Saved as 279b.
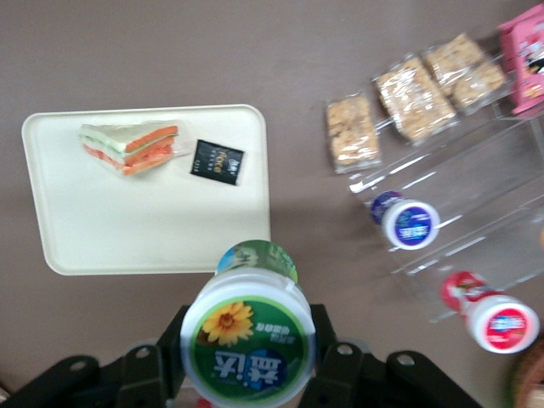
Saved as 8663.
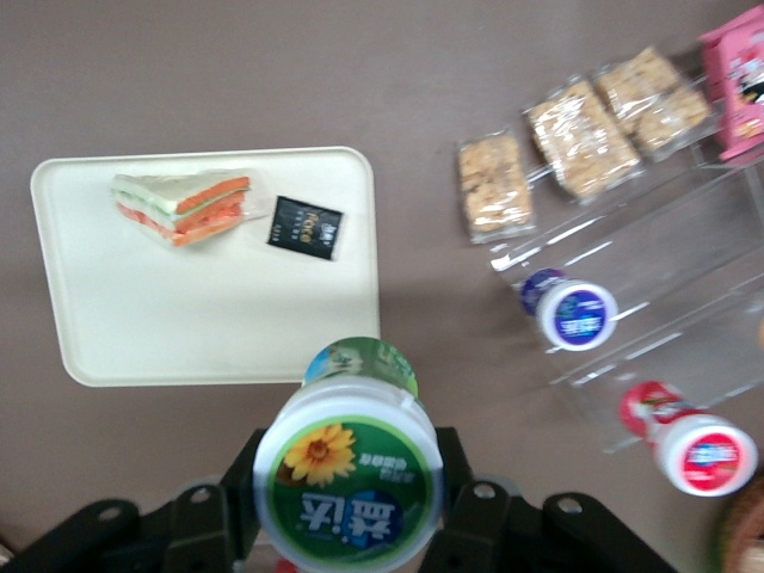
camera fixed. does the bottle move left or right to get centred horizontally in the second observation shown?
left
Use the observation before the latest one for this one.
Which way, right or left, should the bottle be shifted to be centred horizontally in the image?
left
